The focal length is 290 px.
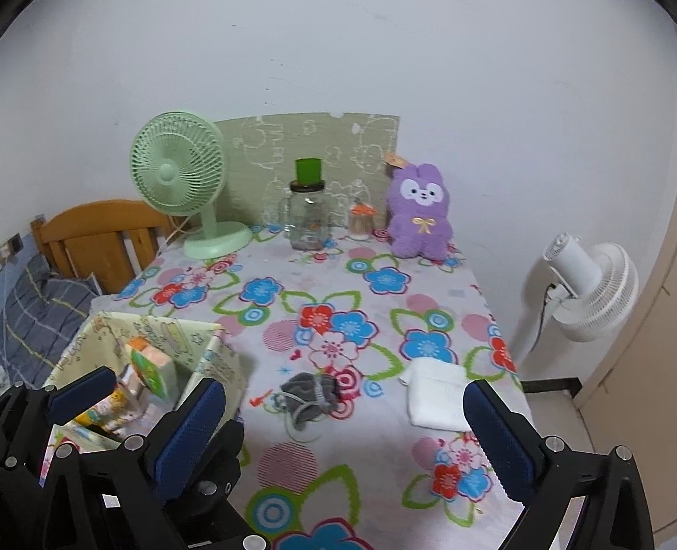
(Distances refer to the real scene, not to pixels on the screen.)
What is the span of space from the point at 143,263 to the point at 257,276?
0.558m

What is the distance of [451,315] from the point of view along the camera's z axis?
0.420 m

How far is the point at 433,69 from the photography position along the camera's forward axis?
1.601ft

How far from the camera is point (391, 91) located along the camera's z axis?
1.742 ft

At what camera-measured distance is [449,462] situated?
0.725 feet

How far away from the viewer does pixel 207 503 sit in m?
0.061

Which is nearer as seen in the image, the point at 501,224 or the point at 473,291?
the point at 473,291

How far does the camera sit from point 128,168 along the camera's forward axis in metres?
0.642

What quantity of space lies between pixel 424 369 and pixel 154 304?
0.453 metres

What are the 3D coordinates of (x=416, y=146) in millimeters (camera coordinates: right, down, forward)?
(174, -293, 591)

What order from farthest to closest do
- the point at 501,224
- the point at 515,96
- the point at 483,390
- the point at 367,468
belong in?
the point at 501,224 > the point at 515,96 > the point at 367,468 > the point at 483,390

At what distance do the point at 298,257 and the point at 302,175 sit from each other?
0.163 metres

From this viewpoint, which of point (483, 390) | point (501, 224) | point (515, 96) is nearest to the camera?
point (483, 390)

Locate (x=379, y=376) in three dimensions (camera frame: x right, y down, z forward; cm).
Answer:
(4.9, 12.0, 32.3)

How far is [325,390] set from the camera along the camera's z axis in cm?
26.7

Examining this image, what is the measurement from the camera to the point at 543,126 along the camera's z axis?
0.504 metres

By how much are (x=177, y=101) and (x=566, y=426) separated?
72.23 inches

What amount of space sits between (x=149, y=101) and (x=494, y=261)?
1043 mm

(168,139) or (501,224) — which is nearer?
(168,139)

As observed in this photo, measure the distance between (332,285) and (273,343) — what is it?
157mm

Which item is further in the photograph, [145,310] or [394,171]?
[394,171]

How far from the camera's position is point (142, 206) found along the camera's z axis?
0.671m

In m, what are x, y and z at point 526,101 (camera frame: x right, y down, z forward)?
(0.439, -0.426, 0.482)
